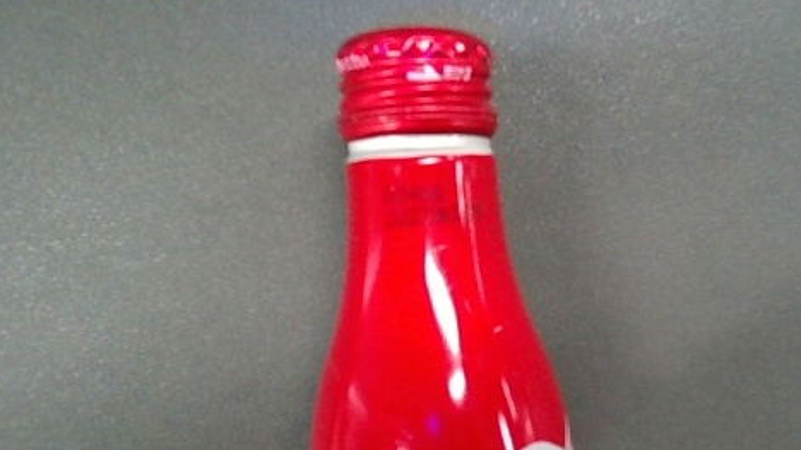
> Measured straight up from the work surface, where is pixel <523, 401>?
0.040 m
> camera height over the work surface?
0.152 m
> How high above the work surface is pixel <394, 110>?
0.033 m
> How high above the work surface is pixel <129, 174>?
0.000 m
